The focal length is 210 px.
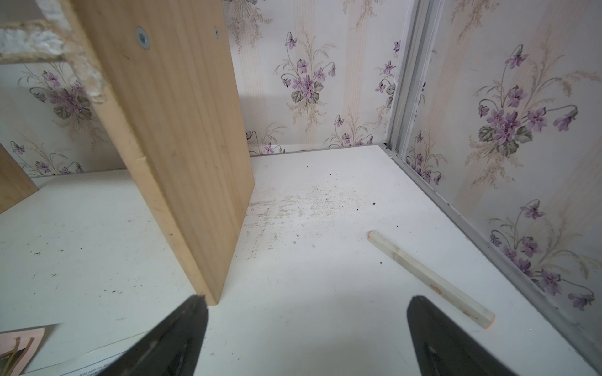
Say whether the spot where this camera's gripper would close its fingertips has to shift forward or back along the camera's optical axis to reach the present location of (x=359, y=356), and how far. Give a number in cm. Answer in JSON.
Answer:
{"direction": "forward", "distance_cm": 8.1}

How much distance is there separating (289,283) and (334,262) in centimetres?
5.7

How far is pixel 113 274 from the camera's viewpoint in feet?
0.790

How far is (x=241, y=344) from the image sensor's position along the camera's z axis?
0.184 metres

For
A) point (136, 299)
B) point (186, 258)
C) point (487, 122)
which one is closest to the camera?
point (186, 258)

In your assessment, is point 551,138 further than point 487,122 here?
No

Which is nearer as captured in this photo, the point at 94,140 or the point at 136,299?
the point at 136,299

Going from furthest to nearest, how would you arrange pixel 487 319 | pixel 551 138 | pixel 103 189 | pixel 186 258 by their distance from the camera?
pixel 103 189
pixel 551 138
pixel 487 319
pixel 186 258

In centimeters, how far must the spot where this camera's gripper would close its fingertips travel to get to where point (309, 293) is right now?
13.4

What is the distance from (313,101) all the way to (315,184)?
7.90 inches

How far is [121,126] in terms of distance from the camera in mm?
109

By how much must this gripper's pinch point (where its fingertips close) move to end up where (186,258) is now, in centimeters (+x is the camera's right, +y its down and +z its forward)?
(-9.3, 0.2, 7.2)

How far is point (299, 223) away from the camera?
0.978 feet

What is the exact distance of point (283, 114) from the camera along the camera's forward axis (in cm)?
47.9

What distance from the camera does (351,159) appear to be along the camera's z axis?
0.441 m

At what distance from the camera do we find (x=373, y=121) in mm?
518

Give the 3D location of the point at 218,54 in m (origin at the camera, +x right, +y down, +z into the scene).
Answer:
(-0.092, -0.133, 0.227)

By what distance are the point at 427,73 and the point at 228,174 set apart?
0.436 metres

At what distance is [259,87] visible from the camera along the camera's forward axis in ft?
1.459

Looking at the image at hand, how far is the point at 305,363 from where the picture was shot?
0.566ft

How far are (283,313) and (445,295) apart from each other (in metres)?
0.162

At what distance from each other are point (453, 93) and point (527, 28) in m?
0.117

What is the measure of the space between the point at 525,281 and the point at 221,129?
16.38 inches

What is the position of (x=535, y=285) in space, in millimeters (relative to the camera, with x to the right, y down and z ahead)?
(301, 119, 273)

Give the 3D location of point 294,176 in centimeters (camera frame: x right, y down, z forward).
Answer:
(-1.5, -1.8, 39.5)

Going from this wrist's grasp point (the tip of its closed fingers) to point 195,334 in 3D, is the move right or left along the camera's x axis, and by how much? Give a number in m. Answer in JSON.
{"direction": "left", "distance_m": 0.046}
